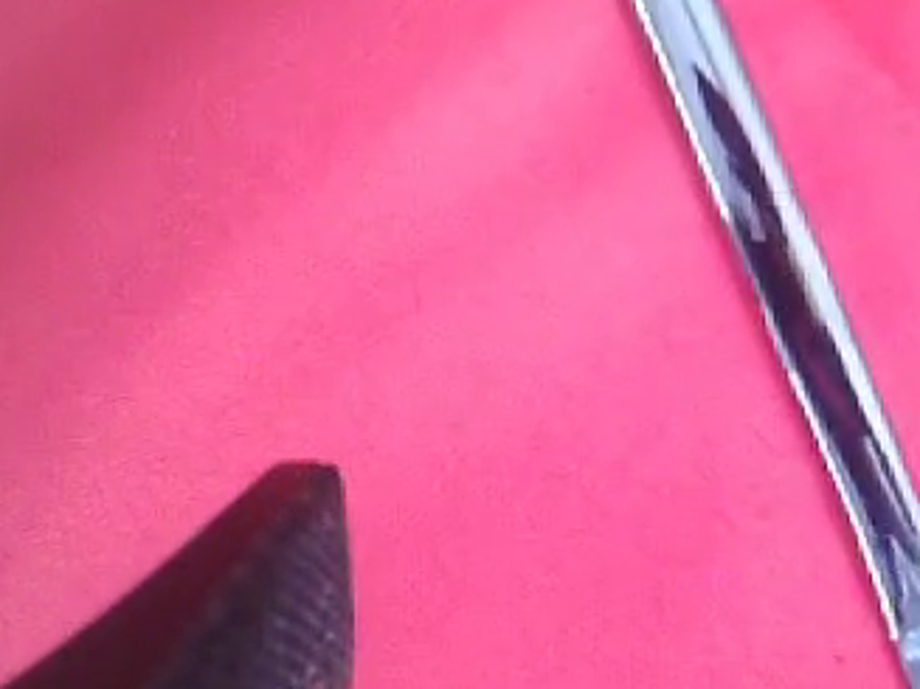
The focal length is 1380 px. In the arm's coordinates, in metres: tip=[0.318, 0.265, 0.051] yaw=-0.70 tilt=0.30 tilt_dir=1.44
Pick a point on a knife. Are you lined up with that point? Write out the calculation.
Knife: pixel (766, 265)
Spot straight below the gripper: (714, 371)
Gap right in the image ~ 0.006 m
Gap up in the image ~ 0.014 m
Image right, in the arm's axes = (cos(yaw), sin(yaw)) = (cos(-0.70), sin(-0.70)) = (0.765, -0.644)
Image up, in the arm's axes = (-sin(yaw), cos(yaw)) = (0.644, 0.765)
Move = gap right * image right + gap up * image up = 0.006 * (0.765, -0.644) + 0.014 * (0.644, 0.765) = (0.014, 0.007) m
Target = tip + move = (0.318, 0.265) + (0.014, 0.007) = (0.332, 0.272) m
Distance to move = sqrt(0.014**2 + 0.007**2) = 0.016 m
Lined up (within 0.02 m)? 0.016 < 0.02, so yes
